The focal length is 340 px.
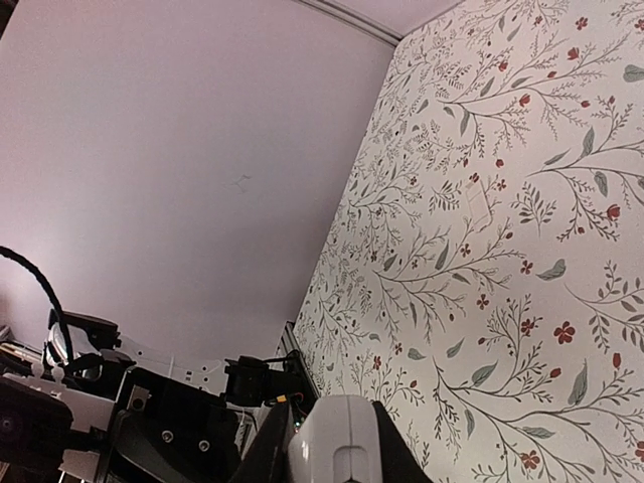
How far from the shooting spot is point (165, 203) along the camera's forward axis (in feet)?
2.24

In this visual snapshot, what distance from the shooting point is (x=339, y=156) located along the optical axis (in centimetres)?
75.4

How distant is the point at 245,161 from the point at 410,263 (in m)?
0.44

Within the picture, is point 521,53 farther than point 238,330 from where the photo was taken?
No

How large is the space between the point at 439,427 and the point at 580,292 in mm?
178

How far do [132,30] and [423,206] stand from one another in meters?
0.70

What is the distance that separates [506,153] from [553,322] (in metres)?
0.18

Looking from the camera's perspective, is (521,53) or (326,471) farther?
(521,53)

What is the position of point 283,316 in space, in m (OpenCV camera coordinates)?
(-0.097, 0.182, 0.805)

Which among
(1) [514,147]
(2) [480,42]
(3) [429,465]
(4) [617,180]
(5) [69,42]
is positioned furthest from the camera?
(5) [69,42]

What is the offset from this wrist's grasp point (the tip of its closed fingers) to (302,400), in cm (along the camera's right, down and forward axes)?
(-3.9, 22.9, 46.5)

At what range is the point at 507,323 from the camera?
0.25 m

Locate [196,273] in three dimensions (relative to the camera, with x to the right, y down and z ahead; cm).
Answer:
(-28.4, 7.4, 73.2)

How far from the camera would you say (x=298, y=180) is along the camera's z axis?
743mm

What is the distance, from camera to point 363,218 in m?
0.59

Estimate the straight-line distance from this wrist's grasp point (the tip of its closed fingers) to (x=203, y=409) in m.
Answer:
0.12

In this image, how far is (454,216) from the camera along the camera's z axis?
36.3 centimetres

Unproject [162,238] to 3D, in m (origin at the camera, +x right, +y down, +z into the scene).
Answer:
(-0.353, -0.003, 0.698)

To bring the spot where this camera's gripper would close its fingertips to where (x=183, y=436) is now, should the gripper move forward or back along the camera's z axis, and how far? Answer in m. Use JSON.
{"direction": "forward", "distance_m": 0.051}

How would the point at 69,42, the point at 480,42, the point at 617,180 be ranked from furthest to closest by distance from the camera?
the point at 69,42 → the point at 480,42 → the point at 617,180

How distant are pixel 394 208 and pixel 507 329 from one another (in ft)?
0.91

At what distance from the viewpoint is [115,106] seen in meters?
0.60

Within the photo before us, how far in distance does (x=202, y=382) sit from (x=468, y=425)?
416mm

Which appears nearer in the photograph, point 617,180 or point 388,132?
point 617,180

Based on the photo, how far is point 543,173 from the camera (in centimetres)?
25.5

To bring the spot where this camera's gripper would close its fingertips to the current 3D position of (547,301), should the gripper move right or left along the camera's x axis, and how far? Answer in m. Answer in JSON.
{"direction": "right", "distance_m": 0.170}

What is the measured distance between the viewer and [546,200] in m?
0.25
